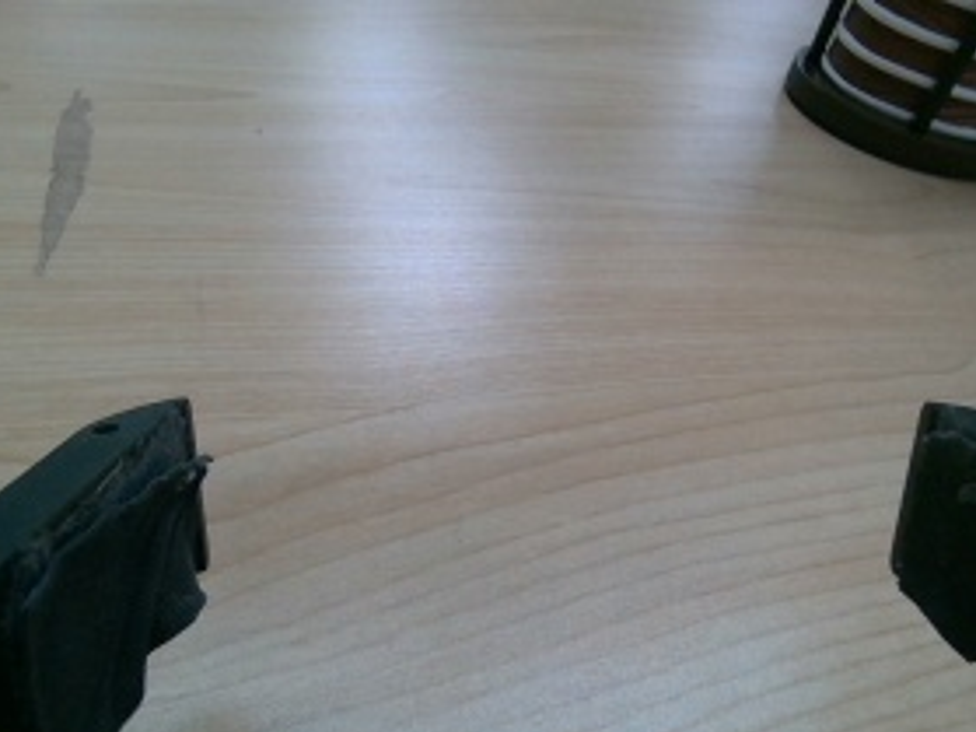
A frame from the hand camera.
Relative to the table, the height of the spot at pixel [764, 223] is 0 mm.
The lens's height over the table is 118 mm.
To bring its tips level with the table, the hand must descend 35 mm.
